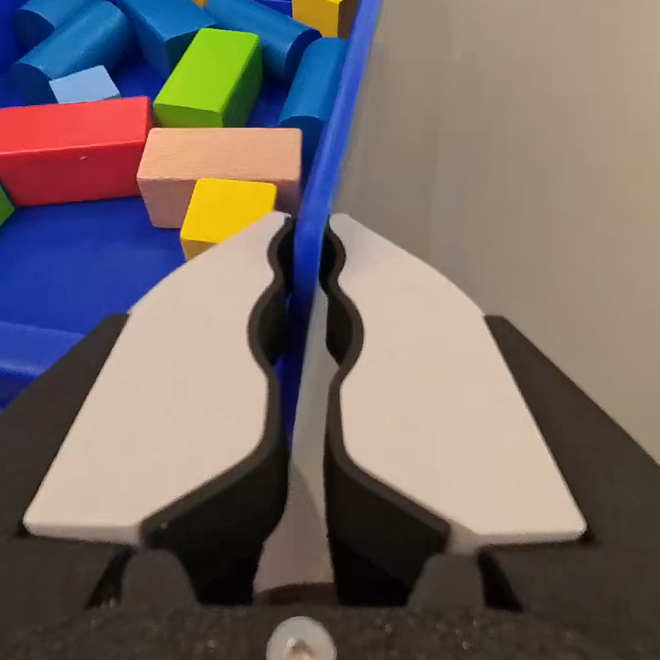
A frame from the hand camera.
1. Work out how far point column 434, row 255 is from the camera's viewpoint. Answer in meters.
It's roughly 0.235 m from the lens.
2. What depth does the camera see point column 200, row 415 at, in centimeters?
Looks like 7.8 cm.
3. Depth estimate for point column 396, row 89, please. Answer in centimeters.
29.5 cm, roughly.
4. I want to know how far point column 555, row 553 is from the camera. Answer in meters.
Approximately 0.066 m.
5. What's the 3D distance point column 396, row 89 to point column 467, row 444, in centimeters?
Just about 26.3 cm.
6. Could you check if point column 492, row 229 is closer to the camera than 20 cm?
no
